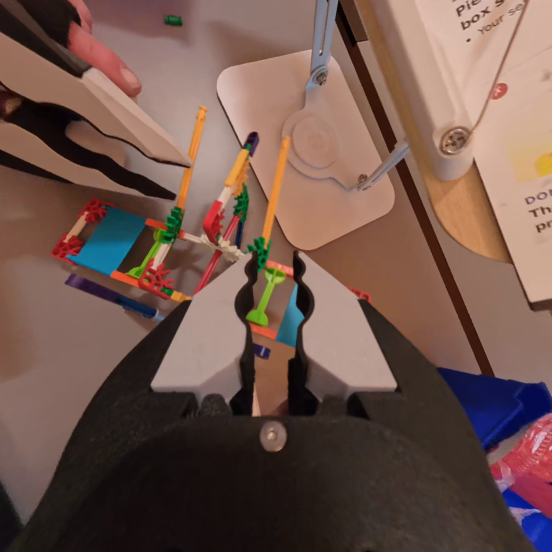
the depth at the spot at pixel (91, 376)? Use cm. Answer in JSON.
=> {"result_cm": 21.1}
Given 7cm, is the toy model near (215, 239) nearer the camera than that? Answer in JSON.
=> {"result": false}
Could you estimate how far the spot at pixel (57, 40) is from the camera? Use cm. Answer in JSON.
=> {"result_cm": 11.7}
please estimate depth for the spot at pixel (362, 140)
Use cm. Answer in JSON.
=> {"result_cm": 30.1}
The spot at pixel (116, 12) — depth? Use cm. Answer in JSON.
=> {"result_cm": 23.8}
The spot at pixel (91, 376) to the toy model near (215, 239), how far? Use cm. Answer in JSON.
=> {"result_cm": 17.3}
